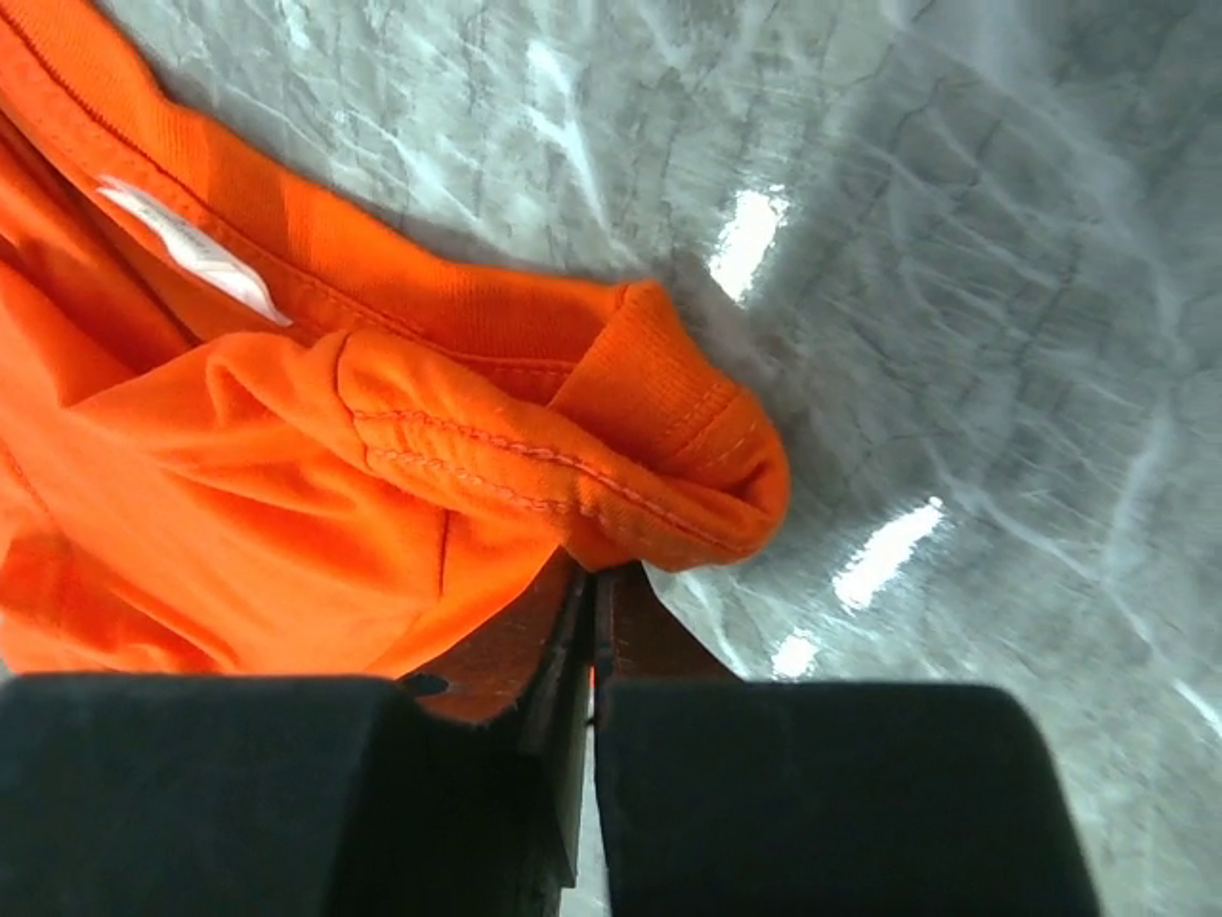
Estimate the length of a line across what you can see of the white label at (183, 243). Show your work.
True size ≈ 4.5 cm
Edge pixels: (105, 186), (290, 321)
Size in pixels = √((290 - 105)² + (321 - 186)²) = 229 px
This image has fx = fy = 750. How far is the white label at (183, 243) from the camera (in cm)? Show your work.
Distance from the camera = focal length × true size / size in pixels = 750 × 4.5 / 229 = 14.7 cm
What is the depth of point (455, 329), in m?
0.13
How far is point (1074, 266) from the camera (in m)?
0.09
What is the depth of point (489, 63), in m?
0.11
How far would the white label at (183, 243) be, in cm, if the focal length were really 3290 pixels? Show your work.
Distance from the camera = focal length × true size / size in pixels = 3290 × 4.5 / 229 = 64.7 cm
